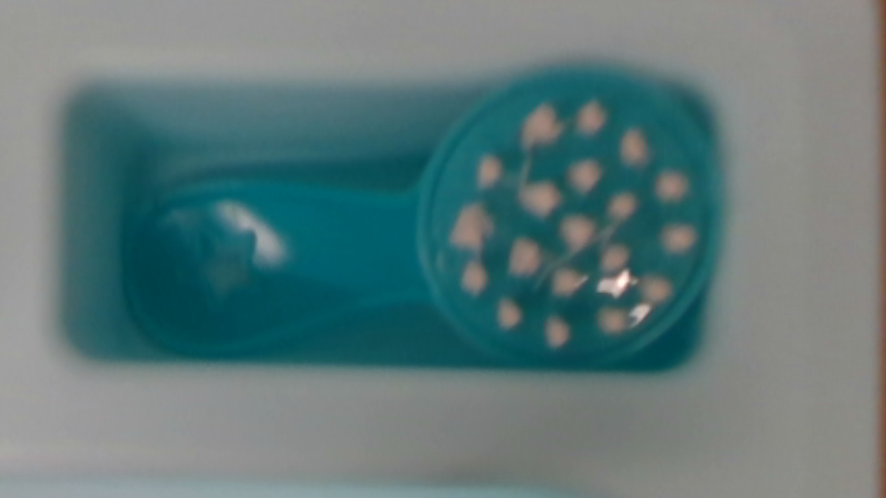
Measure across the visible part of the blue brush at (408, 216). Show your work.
Physical size ≈ 9.1 cm
Edge pixels: (140, 216), (718, 216)
Size in pixels = 718 - 140 = 578 px
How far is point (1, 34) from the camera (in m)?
0.178
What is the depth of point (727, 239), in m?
0.176
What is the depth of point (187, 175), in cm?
20.9
